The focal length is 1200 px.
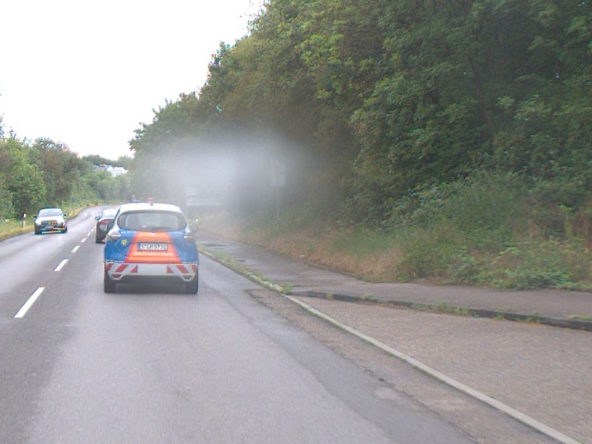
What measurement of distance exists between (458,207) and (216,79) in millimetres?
38761

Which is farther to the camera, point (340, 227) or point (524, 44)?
point (340, 227)

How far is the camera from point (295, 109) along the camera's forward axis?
3698 centimetres

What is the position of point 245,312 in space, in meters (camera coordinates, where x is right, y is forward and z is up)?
(-0.75, 18.08, -1.30)

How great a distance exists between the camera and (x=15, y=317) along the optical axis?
16.3 m

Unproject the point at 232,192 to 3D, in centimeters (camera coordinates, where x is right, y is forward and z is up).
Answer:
(-318, 6013, 137)

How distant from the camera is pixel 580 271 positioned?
65.0ft

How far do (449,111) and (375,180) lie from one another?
3.50 meters

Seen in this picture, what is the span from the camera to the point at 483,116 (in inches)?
1066

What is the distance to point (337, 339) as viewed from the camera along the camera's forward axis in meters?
14.6

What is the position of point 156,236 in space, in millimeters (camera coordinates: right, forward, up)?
(-2352, 20259, -241)

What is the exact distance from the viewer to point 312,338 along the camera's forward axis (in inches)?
571

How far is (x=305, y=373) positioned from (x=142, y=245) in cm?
912

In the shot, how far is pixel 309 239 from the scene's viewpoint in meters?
33.7

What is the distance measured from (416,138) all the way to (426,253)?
647 centimetres

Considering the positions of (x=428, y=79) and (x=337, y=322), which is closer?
(x=337, y=322)

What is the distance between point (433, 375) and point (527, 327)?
4.04m

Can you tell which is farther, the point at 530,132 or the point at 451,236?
the point at 530,132

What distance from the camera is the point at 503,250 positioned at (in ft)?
69.1

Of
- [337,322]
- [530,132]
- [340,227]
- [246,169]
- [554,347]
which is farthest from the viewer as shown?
[246,169]

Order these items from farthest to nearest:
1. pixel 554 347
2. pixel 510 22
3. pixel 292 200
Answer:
pixel 292 200
pixel 510 22
pixel 554 347

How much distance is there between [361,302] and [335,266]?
30.1ft

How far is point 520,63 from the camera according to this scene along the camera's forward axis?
30.9 m
